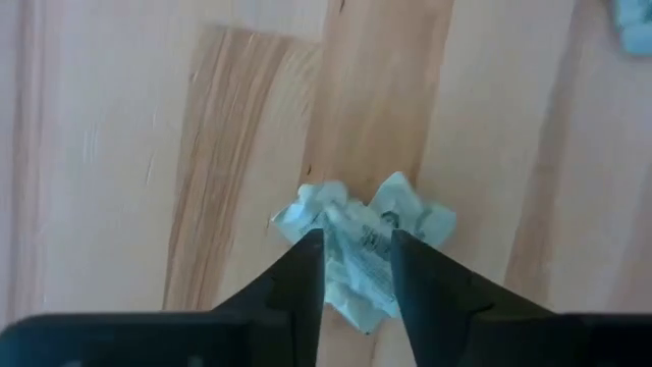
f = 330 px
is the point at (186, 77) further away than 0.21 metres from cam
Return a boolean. false
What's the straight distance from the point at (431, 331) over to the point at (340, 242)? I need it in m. 0.046 metres
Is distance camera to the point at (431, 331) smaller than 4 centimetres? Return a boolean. false
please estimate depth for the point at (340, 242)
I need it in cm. 11.3 centimetres
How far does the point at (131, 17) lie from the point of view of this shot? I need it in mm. 110 millimetres
